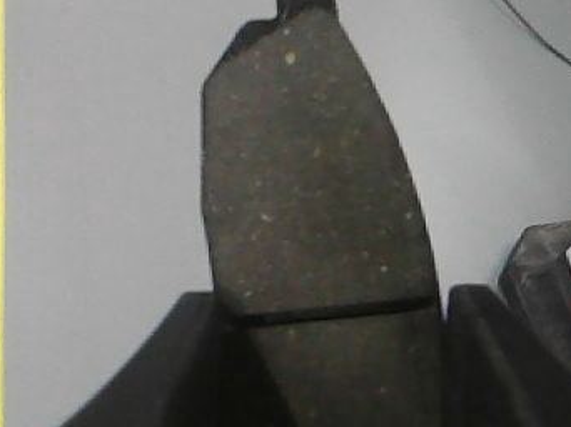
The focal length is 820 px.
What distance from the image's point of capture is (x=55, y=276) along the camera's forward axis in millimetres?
1300

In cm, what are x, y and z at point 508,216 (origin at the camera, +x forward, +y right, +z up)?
(149.0, 40.8, -0.5)

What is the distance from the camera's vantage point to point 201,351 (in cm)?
11.1

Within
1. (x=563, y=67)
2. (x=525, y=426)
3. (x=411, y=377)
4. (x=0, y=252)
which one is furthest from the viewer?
(x=563, y=67)

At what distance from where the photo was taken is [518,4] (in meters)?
1.899

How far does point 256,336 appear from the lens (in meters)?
0.126

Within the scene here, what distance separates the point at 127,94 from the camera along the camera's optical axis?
1.552m

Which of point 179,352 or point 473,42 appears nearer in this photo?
point 179,352

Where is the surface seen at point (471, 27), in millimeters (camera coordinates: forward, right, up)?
(1821, 423, 423)

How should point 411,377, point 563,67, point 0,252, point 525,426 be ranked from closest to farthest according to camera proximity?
point 525,426 → point 411,377 → point 0,252 → point 563,67

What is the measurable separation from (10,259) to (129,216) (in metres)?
0.191

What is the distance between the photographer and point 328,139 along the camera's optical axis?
129 millimetres

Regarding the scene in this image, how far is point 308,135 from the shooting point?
0.130 m

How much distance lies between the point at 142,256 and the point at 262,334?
4.052 feet

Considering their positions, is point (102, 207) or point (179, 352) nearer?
point (179, 352)

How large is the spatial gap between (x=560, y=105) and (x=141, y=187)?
2.915 feet

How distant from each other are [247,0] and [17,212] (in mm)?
707

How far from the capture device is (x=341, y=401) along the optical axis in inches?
4.90

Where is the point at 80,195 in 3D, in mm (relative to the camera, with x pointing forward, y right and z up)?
(1398, -340, 31)

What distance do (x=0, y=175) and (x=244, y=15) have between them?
627mm

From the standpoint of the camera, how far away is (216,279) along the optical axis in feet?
0.419

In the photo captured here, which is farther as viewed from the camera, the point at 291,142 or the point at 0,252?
the point at 0,252

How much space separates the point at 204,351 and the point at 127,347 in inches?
45.80
